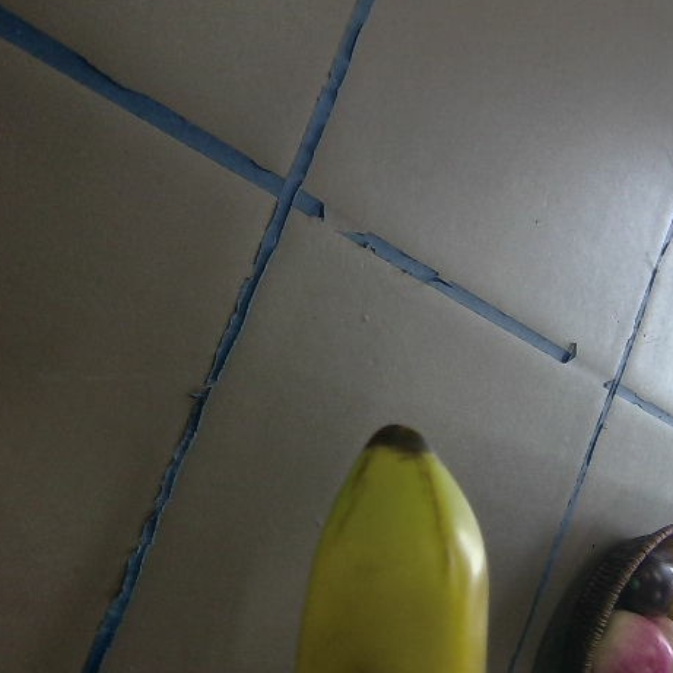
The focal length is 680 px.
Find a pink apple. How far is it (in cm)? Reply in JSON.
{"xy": [632, 647], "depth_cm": 60.5}
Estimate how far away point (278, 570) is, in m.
0.39
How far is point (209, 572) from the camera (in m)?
0.36
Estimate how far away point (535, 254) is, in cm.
49.5
